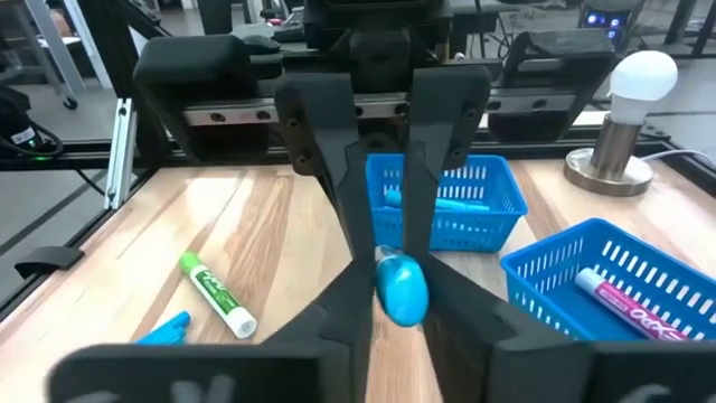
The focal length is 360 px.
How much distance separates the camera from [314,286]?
0.335 meters

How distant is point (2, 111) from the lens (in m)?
0.511

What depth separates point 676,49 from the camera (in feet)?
11.455

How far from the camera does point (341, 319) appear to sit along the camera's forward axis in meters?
0.066

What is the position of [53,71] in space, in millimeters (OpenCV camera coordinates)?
(-2809, -1213, 3299)

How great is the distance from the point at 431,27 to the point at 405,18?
0.011m

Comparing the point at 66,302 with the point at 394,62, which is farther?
the point at 66,302

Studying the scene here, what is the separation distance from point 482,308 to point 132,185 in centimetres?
55.1

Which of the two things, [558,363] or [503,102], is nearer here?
[558,363]

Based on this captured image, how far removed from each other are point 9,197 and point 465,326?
269.3cm

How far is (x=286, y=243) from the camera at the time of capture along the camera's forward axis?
0.388 metres

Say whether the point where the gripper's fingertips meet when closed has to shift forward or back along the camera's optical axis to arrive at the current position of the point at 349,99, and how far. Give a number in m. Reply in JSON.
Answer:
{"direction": "forward", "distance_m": 0.022}

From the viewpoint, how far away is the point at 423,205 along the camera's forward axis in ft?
0.409

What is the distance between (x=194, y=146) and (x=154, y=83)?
38 millimetres

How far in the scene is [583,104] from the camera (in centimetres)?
15.4

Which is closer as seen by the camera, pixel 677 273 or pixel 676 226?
pixel 677 273

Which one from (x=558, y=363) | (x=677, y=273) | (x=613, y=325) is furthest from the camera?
(x=613, y=325)

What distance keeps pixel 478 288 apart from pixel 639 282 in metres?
0.281

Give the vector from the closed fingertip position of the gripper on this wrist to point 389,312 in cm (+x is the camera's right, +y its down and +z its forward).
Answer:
(-0.4, 0.6, -2.6)

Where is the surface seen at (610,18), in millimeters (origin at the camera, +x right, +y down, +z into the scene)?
(2574, -1899, 3692)

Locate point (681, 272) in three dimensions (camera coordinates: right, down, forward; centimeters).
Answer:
(22.9, 4.9, 25.6)

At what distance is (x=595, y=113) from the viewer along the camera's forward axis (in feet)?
2.070

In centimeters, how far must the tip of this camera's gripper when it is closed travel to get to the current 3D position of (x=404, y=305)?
2.8

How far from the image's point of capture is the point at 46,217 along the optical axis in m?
1.773

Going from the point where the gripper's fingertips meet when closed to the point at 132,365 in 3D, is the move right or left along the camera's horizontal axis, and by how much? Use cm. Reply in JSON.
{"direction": "left", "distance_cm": 3.3}

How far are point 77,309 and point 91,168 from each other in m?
0.319

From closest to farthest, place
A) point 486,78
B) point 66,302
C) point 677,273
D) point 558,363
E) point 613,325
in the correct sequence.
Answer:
point 558,363
point 486,78
point 677,273
point 613,325
point 66,302
